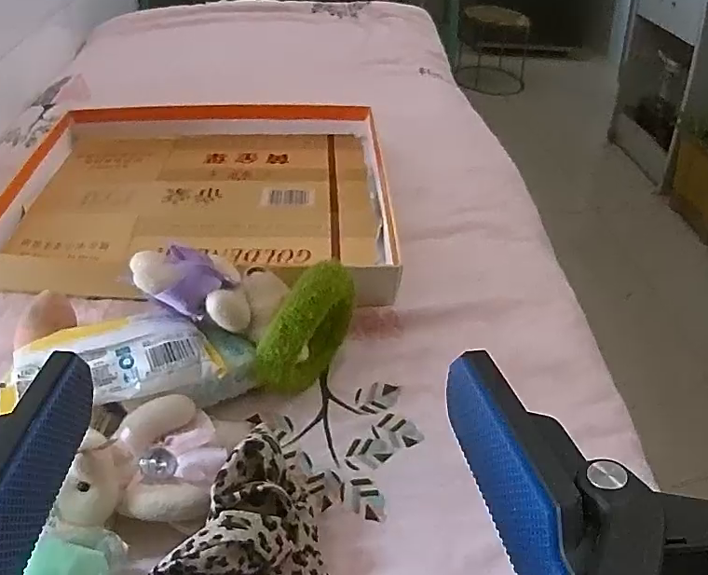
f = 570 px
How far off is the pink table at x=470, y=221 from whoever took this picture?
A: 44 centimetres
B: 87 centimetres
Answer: A
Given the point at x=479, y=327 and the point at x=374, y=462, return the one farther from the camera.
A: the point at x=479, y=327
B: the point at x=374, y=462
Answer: A
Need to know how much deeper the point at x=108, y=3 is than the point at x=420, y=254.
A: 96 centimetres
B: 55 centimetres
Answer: B
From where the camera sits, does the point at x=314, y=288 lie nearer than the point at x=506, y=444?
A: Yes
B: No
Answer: B
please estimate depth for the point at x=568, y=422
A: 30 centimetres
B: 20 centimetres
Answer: A
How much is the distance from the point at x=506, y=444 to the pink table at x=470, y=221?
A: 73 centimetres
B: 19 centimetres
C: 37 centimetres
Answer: C
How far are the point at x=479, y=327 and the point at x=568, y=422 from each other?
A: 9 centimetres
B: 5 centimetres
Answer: A
